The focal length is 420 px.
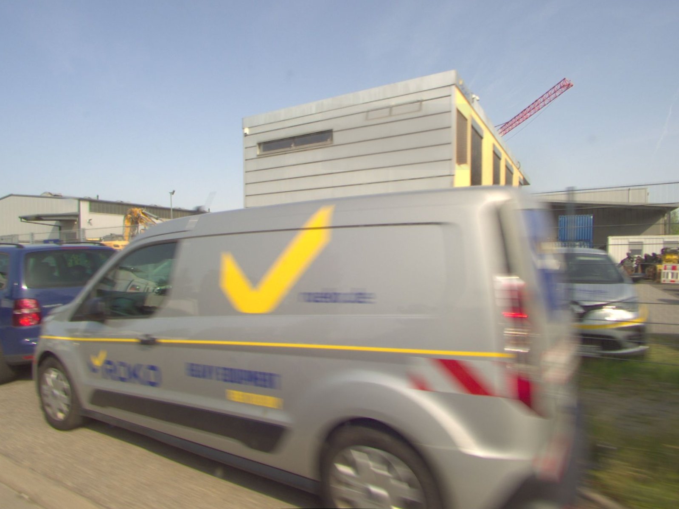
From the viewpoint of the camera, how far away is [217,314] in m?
2.53

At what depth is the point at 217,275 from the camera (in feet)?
8.41

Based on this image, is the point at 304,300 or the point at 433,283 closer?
the point at 433,283

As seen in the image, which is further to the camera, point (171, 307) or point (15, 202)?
point (15, 202)

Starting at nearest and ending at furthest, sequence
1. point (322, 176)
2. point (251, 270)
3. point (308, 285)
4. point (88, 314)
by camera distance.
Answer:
point (308, 285) < point (251, 270) < point (88, 314) < point (322, 176)

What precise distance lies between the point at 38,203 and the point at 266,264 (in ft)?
207

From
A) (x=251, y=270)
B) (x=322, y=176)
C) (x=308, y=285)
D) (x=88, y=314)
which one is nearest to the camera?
(x=308, y=285)

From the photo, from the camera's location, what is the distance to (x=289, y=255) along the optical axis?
2328mm

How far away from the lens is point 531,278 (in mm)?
1787

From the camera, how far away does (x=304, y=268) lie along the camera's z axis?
229 cm

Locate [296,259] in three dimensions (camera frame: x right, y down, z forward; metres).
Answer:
(-0.24, 0.03, 2.30)

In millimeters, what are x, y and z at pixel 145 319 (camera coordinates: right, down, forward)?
(-1393, 449, 2945)

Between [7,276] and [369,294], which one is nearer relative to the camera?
[369,294]

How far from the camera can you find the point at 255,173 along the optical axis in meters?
19.7

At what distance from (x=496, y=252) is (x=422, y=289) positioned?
36cm

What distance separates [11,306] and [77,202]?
51.1 m

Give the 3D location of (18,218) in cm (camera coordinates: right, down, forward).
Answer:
(-4316, -464, 5485)

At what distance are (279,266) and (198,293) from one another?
64 cm

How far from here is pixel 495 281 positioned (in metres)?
1.81

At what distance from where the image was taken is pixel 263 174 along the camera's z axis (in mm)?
19539

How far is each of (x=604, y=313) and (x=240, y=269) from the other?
4635mm

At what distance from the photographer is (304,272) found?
7.46ft

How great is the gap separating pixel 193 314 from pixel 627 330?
16.3ft
